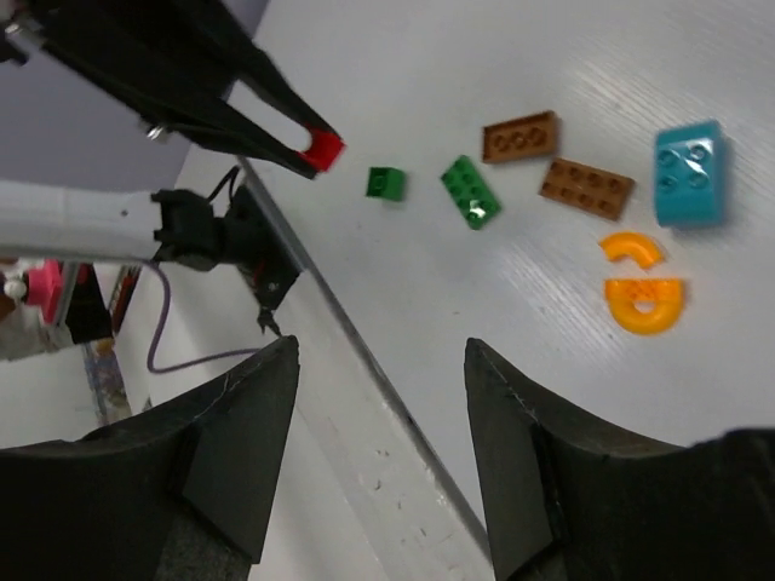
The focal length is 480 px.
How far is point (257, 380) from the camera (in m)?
0.107
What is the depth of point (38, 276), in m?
1.345
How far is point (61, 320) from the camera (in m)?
1.408
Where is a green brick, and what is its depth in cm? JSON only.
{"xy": [475, 200], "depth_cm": 42.0}
